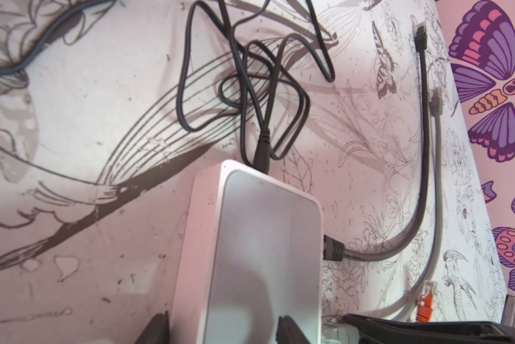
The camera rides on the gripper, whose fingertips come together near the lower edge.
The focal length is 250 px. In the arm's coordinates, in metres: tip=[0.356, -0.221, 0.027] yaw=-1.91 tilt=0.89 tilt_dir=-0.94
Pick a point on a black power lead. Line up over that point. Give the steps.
Black power lead: at (276, 75)
Going straight down, the gripper lands at: (219, 332)
Gap right in the image ≈ 0.053 m
Gap up in the image ≈ 0.130 m
Image right, in the arm's axes = (cos(yaw), sin(yaw)) = (cos(-1.91), sin(-1.91)) = (-0.333, -0.943)
Image up, in the arm's axes = (-sin(yaw), cos(yaw)) = (0.943, -0.333)
Move = gap right × image right + gap up × image up = 0.053 × (-0.333, -0.943) + 0.130 × (0.943, -0.333) = (0.105, -0.093) m
Goal = tip + move = (0.356, -0.221) + (0.105, -0.093) = (0.461, -0.314) m
Length of the move = √(0.105² + (-0.093)²) = 0.140 m
Lined up before moving (within 0.02 m)? 0.140 ≥ 0.02, so no
